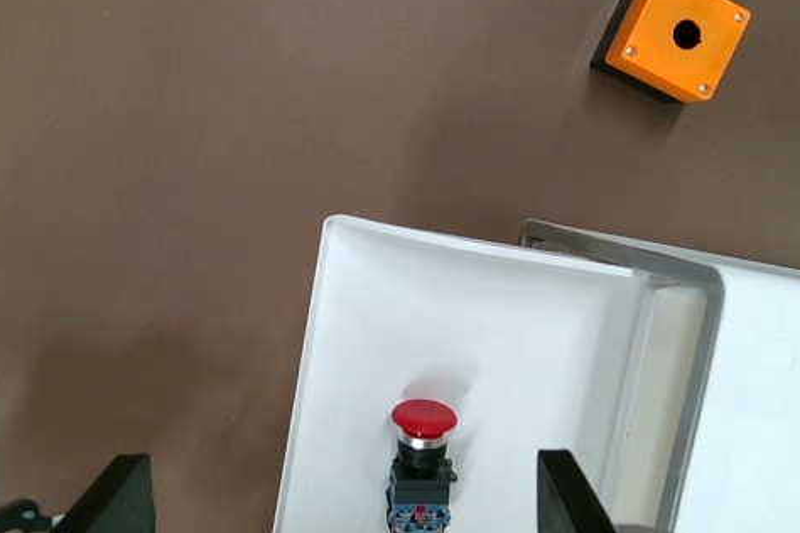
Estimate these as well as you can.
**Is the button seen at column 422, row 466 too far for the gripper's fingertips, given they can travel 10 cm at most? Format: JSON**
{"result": true}

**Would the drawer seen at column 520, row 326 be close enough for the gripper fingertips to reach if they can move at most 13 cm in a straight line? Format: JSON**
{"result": false}

